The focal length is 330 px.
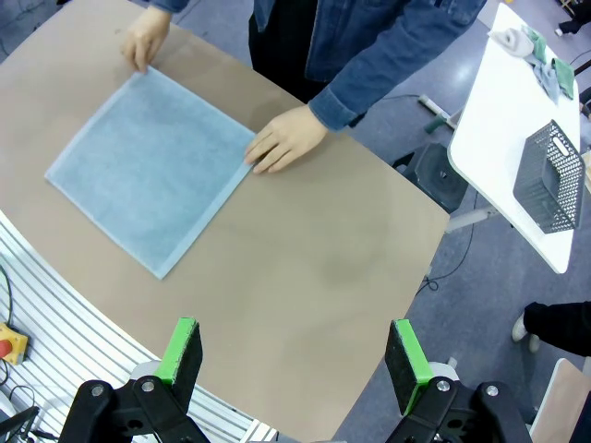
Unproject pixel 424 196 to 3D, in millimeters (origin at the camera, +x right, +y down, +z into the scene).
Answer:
(299, -75, 741)

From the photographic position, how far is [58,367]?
23.05 inches

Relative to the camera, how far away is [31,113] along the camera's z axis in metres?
0.558

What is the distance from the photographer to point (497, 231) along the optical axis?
1.924 metres

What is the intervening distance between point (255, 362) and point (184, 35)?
75.2cm

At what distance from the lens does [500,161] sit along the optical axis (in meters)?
0.851

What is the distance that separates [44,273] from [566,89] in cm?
203.6

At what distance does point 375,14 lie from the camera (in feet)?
1.634

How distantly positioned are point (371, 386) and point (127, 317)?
53.92 inches

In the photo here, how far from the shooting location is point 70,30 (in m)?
0.620

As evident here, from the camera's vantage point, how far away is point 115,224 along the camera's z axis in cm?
56.6

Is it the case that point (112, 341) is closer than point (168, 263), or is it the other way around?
point (168, 263)

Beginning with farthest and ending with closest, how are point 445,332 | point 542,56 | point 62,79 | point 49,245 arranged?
point 445,332 → point 542,56 → point 62,79 → point 49,245

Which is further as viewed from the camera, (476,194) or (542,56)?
(476,194)

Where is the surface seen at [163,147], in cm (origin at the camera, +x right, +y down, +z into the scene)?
(-26.6, -16.2, 61.9)

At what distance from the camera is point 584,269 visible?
211.7 centimetres

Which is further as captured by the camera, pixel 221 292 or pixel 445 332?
pixel 445 332

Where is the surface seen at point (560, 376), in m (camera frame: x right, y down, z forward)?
(0.983, 0.552, 0.867)

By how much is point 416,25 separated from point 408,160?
1153 millimetres

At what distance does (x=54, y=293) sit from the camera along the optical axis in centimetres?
62.2

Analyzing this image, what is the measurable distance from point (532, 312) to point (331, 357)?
69.93 inches

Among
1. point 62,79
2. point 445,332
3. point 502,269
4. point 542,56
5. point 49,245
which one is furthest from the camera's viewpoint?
point 502,269

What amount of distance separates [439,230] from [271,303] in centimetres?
42.0
